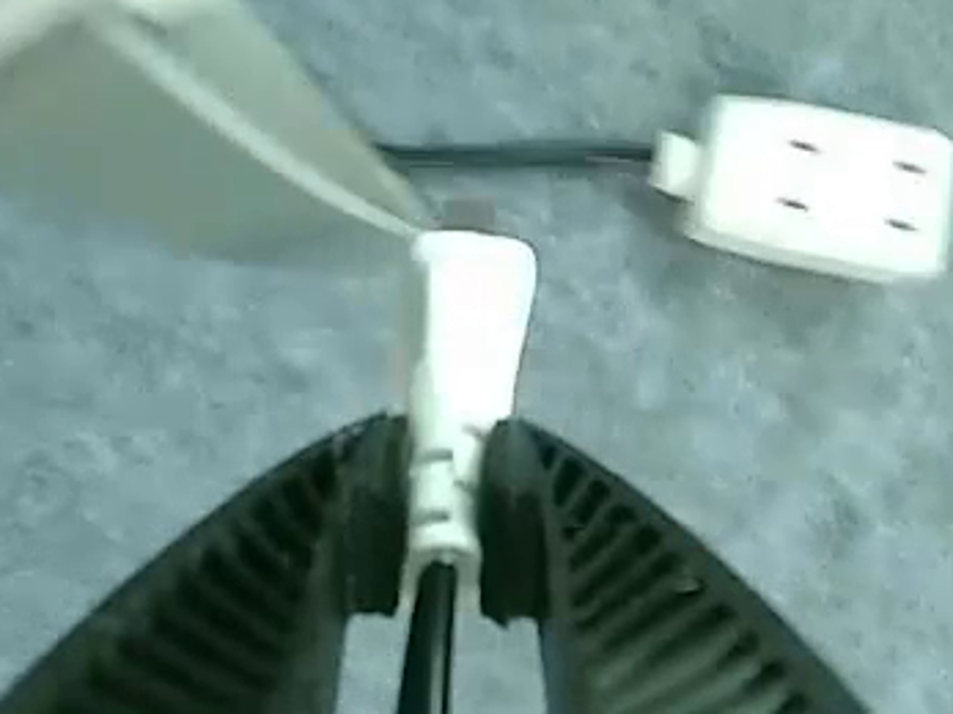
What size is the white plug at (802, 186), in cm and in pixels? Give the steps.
Real size ≈ 5.8 cm
Edges: (658, 157), (951, 216)
Size in the image = sqrt((951 - 658)^2 + (216 - 157)^2) = 299 px
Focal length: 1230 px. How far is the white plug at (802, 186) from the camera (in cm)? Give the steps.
Depth = focal length * real size / size in the image = 1230 * 5.8 / 299 = 23.9 cm
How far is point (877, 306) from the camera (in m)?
0.254
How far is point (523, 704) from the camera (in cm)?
23.1
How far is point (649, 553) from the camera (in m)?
0.107
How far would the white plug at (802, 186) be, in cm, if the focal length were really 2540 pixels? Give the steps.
Depth = focal length * real size / size in the image = 2540 * 5.8 / 299 = 49.3 cm
